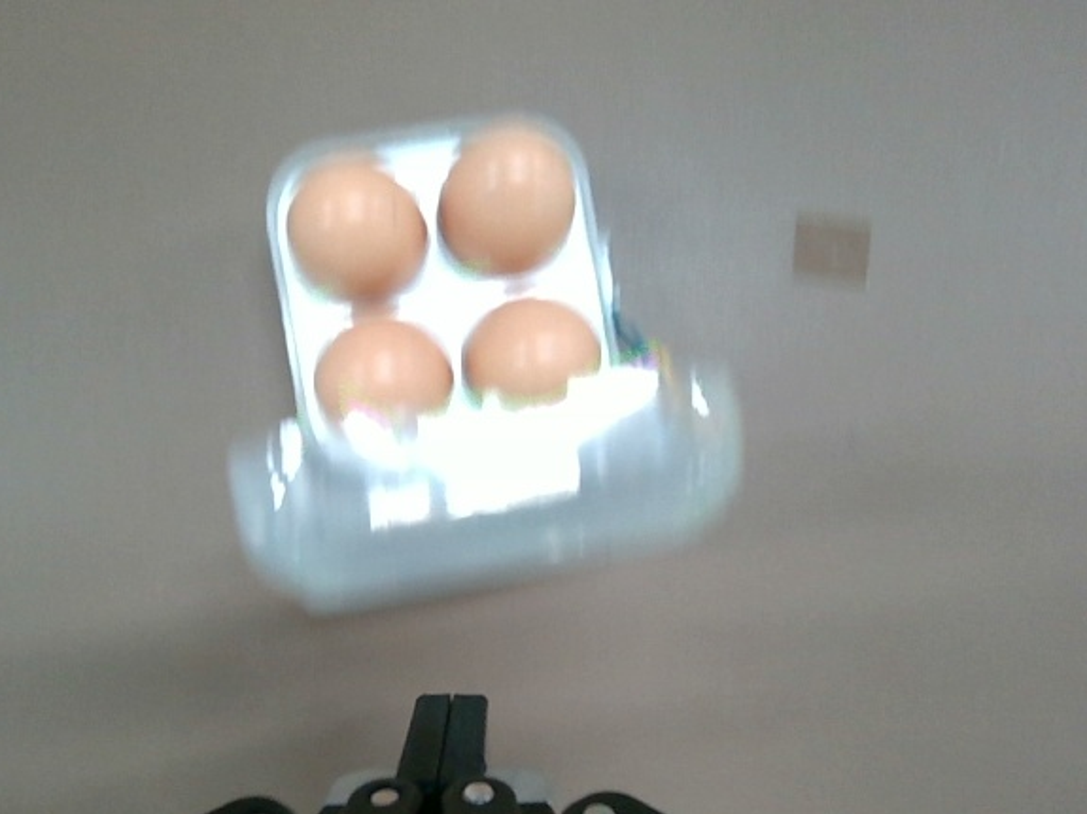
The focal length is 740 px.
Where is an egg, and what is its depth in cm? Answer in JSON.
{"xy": [505, 208], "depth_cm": 20.9}
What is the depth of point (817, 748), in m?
0.271
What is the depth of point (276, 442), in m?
0.254
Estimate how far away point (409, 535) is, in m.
0.216
